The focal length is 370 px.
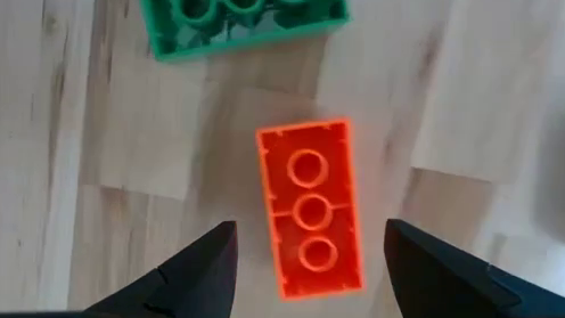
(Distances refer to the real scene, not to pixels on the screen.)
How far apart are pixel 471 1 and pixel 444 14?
0.035ft

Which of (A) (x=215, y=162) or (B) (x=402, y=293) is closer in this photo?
(B) (x=402, y=293)

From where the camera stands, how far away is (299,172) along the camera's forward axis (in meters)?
0.129

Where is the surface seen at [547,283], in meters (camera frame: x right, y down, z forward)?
(0.118, 0.055, 0.162)

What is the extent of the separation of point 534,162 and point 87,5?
185 millimetres

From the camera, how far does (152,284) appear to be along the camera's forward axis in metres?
0.067

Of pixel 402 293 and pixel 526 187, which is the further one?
pixel 526 187

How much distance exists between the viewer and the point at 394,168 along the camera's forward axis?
0.493ft

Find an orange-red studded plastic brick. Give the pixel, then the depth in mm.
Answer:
(305,208), 131 mm

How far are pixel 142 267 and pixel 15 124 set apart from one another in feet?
0.245

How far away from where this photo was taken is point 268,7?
124 millimetres

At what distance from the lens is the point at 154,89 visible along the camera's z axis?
141 mm

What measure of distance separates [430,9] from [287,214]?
0.306ft

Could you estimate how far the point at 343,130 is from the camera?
126 mm

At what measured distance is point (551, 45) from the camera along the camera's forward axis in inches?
5.68

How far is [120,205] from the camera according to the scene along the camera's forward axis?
0.487 ft

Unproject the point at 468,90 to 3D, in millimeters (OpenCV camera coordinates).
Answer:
(73, -27, 146)
